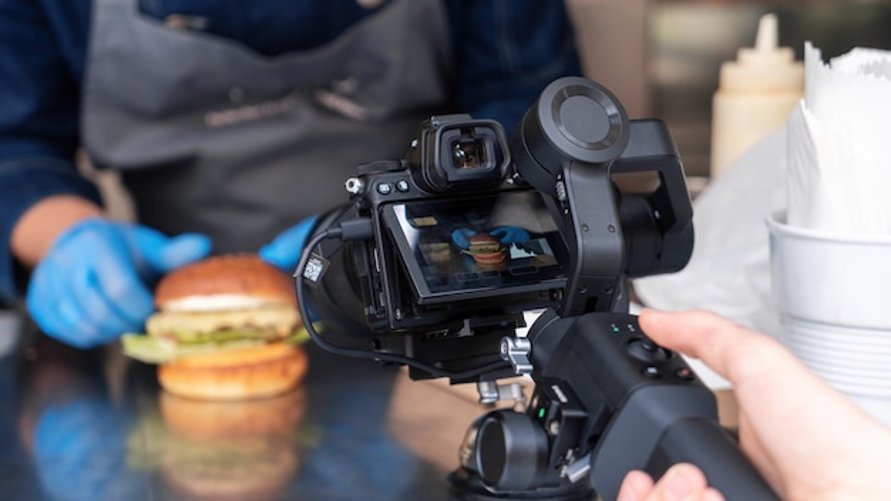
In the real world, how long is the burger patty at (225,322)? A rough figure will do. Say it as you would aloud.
four inches
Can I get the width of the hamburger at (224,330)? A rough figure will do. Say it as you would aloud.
five inches
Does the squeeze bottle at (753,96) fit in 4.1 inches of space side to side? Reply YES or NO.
YES
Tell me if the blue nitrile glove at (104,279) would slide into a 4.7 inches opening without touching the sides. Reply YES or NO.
YES
